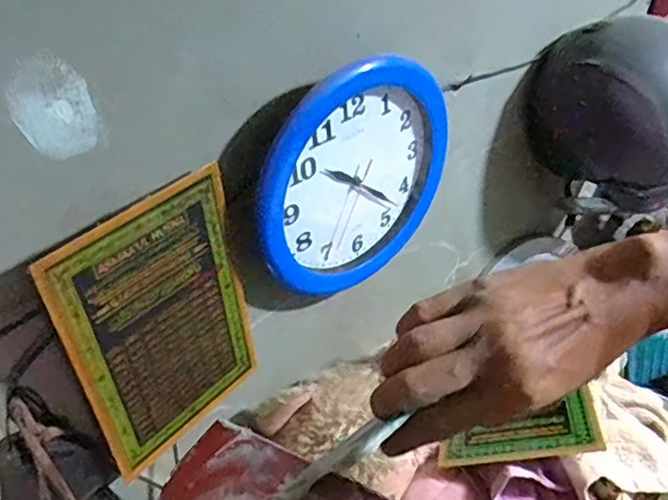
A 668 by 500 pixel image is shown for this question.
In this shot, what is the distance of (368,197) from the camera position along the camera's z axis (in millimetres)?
753

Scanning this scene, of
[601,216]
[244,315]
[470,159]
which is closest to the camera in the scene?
[244,315]

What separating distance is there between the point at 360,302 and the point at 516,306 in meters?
0.593

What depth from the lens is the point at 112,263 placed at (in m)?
0.540

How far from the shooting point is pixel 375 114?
0.699 meters

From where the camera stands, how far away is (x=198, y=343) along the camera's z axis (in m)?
0.667

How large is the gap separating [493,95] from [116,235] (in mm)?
584

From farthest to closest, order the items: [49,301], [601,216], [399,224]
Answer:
[601,216], [399,224], [49,301]

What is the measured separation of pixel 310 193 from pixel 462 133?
30.7 centimetres

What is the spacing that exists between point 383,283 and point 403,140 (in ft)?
0.798

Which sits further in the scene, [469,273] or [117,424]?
[469,273]

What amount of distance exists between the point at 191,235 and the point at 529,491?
512 millimetres

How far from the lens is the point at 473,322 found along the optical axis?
0.925ft

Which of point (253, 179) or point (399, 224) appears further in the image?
point (399, 224)

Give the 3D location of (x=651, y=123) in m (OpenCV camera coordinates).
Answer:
(0.518, -0.206, 1.010)

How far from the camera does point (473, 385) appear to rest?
10.94 inches

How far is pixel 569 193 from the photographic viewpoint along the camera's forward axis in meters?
1.052

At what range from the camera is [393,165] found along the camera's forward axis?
76.7 cm

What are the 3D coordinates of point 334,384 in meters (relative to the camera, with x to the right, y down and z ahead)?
(0.001, 0.172, 0.794)

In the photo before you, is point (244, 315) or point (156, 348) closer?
point (156, 348)

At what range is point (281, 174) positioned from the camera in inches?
25.27

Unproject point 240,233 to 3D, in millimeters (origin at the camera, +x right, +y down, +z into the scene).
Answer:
(-100, -18, 660)

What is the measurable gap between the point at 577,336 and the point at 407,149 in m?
0.500
